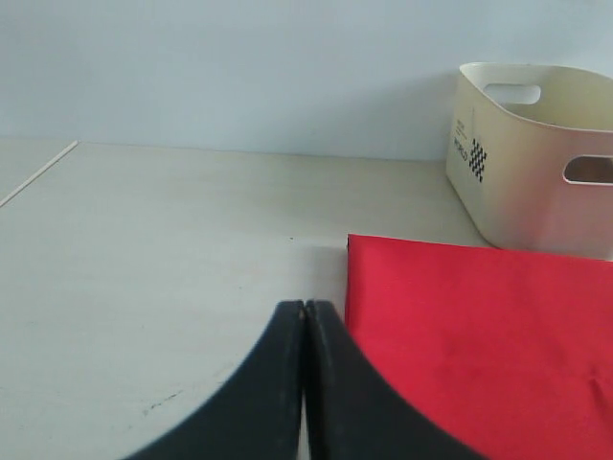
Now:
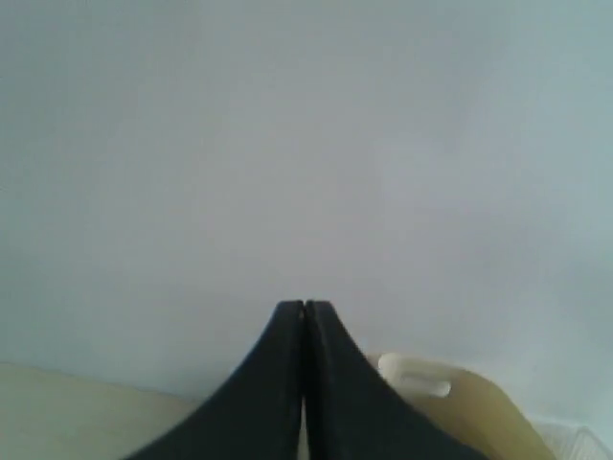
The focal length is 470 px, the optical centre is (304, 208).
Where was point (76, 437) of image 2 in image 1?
[170, 183]
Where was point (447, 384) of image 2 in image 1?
[537, 88]
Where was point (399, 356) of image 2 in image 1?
[481, 66]
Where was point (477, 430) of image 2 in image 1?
[574, 125]
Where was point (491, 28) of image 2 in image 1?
out of view
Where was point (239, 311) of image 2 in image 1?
[300, 45]
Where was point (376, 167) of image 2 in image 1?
out of view
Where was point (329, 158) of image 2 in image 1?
out of view
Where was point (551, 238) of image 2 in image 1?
out of view
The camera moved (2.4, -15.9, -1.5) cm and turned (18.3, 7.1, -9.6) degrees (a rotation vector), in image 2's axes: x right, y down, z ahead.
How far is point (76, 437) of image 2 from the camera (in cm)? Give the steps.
Same point in image 1: (170, 183)
Lens distortion: small
With the camera's turn undone = (170, 183) rotated by (-18.3, -7.1, 9.6) degrees = (93, 309)
Parallax in y = 309 - 437 = -128 px
Pixels from centre = 309 - 208 = 101 px
Depth = (focal length × move down - pixels from centre × move ahead) / parallax = (470 × (-15.9) - 101 × (-1.5)) / (-128) = (-7473 - (-151.5)) / (-128) = -7321.5 / (-128) = 57.2 cm
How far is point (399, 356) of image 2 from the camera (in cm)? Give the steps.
Same point in image 1: (481, 66)
Lens distortion: small
With the camera's turn undone = (481, 66) rotated by (-18.3, -7.1, 9.6) degrees = (420, 246)
Parallax in y = 246 - 356 = -110 px
Pixels from centre = 246 - 208 = 38 px
Depth = (focal length × move down - pixels from centre × move ahead) / parallax = (470 × (-15.9) - 38 × (-1.5)) / (-110) = (-7473 - (-57)) / (-110) = -7416 / (-110) = 67.4 cm
